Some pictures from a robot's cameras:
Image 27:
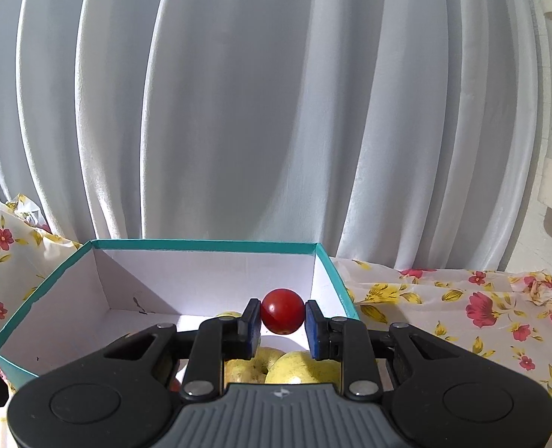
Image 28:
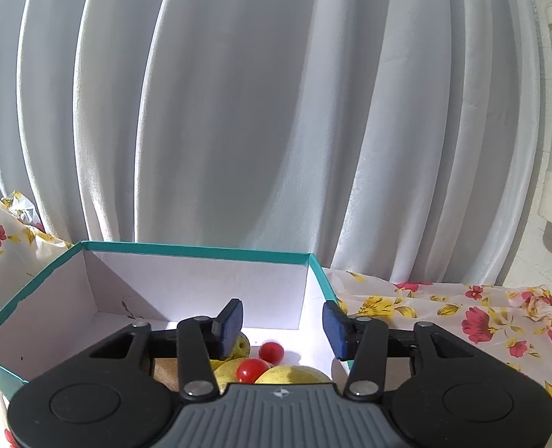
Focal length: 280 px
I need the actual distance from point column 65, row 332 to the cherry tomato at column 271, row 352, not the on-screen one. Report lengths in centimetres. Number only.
24.1
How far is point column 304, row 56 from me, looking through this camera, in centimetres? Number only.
35.8
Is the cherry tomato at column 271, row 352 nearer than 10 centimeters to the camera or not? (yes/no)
No
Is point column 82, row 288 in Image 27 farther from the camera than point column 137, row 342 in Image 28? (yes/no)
Yes
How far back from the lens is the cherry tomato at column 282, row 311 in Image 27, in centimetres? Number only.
12.8
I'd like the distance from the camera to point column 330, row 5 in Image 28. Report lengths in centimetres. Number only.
31.7
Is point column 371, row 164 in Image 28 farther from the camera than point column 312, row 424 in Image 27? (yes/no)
Yes
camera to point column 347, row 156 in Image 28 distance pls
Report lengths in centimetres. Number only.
41.3
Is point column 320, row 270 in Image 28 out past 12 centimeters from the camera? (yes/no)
Yes
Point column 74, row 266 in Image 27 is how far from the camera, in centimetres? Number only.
25.6
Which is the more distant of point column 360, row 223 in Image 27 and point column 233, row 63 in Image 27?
point column 360, row 223 in Image 27
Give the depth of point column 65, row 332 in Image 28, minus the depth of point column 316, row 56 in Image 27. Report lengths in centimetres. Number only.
-12.3
